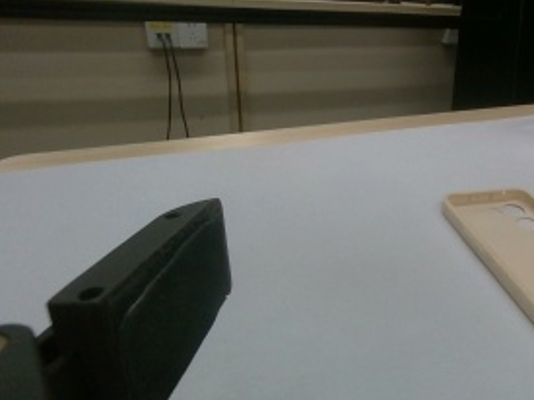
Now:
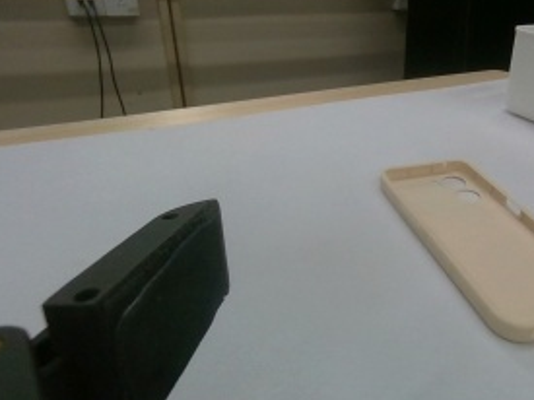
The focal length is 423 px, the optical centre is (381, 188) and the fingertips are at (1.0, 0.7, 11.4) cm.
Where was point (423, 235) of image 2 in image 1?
[487, 258]
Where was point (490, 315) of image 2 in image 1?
out of view
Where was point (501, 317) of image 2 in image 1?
out of view
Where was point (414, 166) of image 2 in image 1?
[474, 192]
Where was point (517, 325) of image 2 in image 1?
out of view
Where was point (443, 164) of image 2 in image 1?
[503, 192]
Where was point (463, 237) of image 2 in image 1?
[525, 263]
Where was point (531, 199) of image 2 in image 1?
out of view
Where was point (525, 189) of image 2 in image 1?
out of view
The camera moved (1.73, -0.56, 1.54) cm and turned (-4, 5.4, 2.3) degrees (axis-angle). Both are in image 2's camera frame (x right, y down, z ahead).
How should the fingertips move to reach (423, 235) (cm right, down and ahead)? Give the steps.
In image 1: (487, 258)
Lens distortion: small
Without the rotation = (487, 258) rotated by (4, -5.4, -2.3) degrees = (447, 224)
Shift in x = 447 - 423 = 24 px
Pixels from centre = 447 - 381 = 66 px
Depth = (focal length × move right - pixels from centre × move ahead) / shift = (423 × 1.73 - 66 × 1.54) / 24 = (731.79 - 101.64) / 24 = 630.15 / 24 = 26.3 cm
Right of the camera = (x - centre x) × depth / focal length = (423 - 381) × 26.3 / 423 = 2.6 cm
Down from the camera = (y - centre y) × depth / focal length = (235 - 188) × 26.3 / 423 = 2.9 cm
Offset = (right, down, depth) - fingertips = (2.6, 2.9, 26.3) - (1.0, 0.7, 11.4) = (1.6, 2.2, 14.9) cm
Between the fingers? no
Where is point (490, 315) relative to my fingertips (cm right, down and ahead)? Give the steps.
In image 1: out of view, so can't triangulate
Estimated depth ≈ 21.1 cm
Right of the camera = (x - centre x) × depth / focal length = (490 - 381) × 21.1 / 423 = 5.4 cm
Down from the camera = (y - centre y) × depth / focal length = (315 - 188) × 21.1 / 423 = 6.3 cm
Offset = (right, down, depth) - fingertips = (5.4, 6.3, 21.1) - (1.0, 0.7, 11.4) = (4.4, 5.6, 9.7) cm
Between the fingers? no
